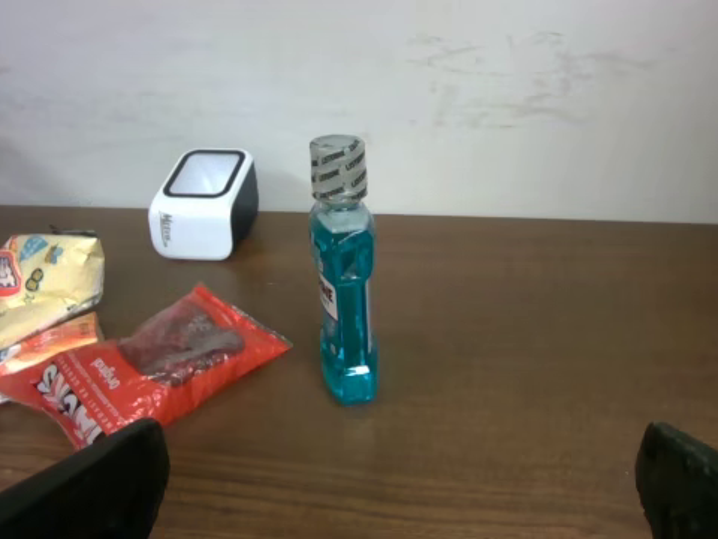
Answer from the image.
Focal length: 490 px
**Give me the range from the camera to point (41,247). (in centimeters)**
about 42.7cm

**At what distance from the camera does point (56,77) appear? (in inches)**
about 24.3in

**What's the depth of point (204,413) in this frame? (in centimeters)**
about 34.2cm

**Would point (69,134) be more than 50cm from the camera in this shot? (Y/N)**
Y

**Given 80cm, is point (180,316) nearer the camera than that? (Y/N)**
Y

